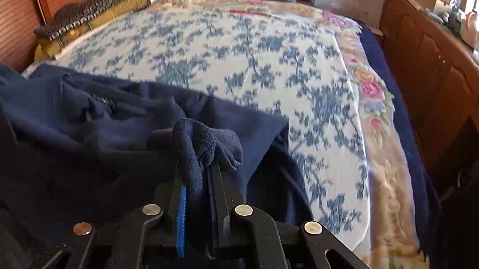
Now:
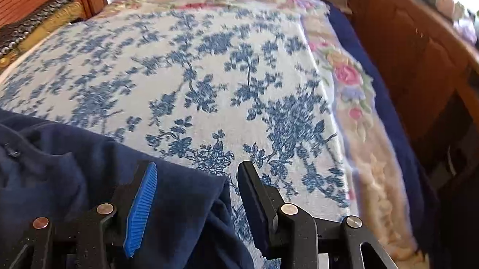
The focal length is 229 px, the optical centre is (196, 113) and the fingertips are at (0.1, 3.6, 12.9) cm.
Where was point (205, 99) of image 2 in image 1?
[266, 80]
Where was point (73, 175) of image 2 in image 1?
[177, 111]
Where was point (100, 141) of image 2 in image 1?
[195, 94]
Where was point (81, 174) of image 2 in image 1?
[183, 112]
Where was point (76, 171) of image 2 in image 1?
[179, 109]
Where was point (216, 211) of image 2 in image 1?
[279, 142]
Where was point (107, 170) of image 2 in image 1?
[203, 111]
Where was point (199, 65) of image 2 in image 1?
[259, 57]
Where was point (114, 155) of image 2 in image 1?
[209, 102]
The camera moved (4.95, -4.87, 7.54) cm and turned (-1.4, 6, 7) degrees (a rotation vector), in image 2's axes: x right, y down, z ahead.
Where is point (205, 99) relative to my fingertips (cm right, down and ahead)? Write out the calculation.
Same point in image 1: (266, 80)
Lens distortion: too large to triangulate
Depth by eye ≈ 24.1 cm
Right of the camera = (x - centre x) * depth / focal length = (205 - 196) * 24.1 / 229 = 0.9 cm
Down from the camera = (y - centre y) * depth / focal length = (99 - 113) * 24.1 / 229 = -1.5 cm
From the fingertips = (right, down, depth) - fingertips = (0.9, -1.5, 24.1) - (0.1, 3.6, 12.9) = (0.8, -5.1, 11.2) cm
Between the fingers? no
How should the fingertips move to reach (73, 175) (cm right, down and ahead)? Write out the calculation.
Same point in image 1: (177, 111)
Lens distortion: too large to triangulate
Depth by eye ≈ 15.1 cm
Right of the camera ≈ -9.4 cm
Down from the camera ≈ 4.7 cm
From the fingertips = (right, down, depth) - fingertips = (-9.4, 4.7, 15.1) - (0.1, 3.6, 12.9) = (-9.5, 1.1, 2.2) cm
Between the fingers? no
